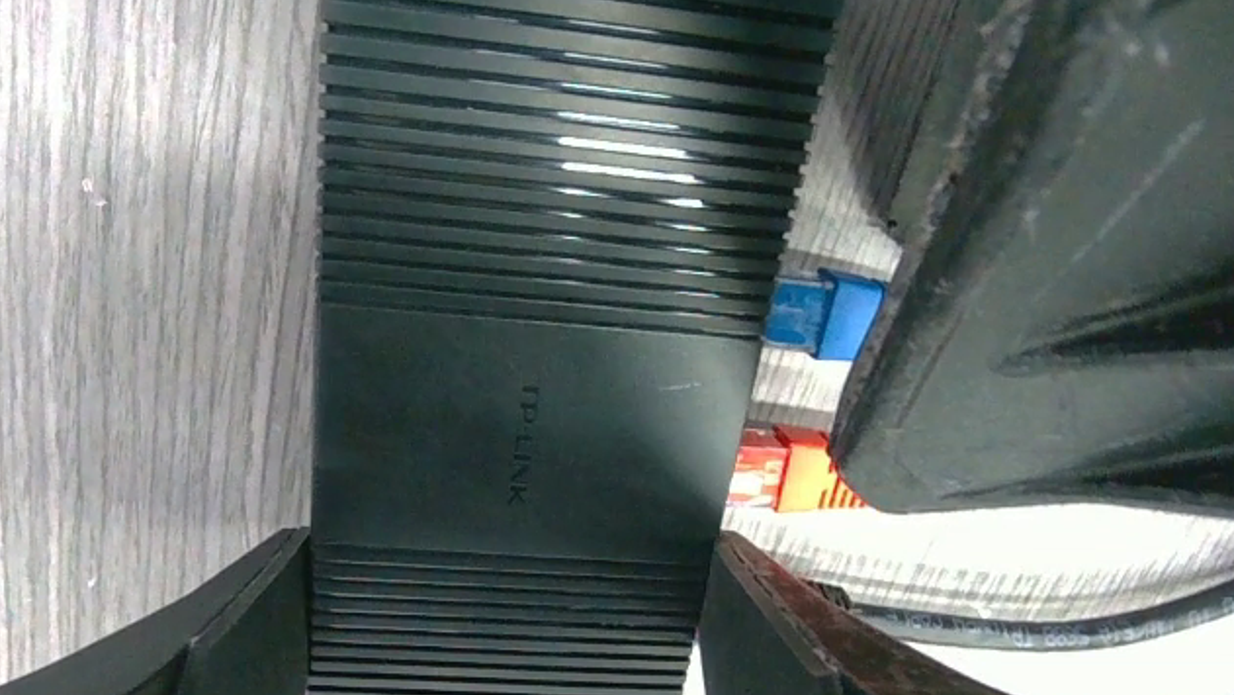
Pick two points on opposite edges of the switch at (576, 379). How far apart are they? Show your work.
True size: about 6.3 cm
Opposite edges: (317, 374), (751, 384)
Apparent size = sqrt((751 - 317)^2 + (384 - 374)^2) = 434 px
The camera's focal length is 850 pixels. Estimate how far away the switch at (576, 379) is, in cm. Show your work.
Depth = focal length * true size / apparent size = 850 * 6.3 / 434 = 12.3 cm
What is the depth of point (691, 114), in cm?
10.7
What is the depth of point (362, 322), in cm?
11.6
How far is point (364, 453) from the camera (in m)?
0.124
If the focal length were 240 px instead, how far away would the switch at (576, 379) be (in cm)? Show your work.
Depth = focal length * true size / apparent size = 240 * 6.3 / 434 = 3.5 cm
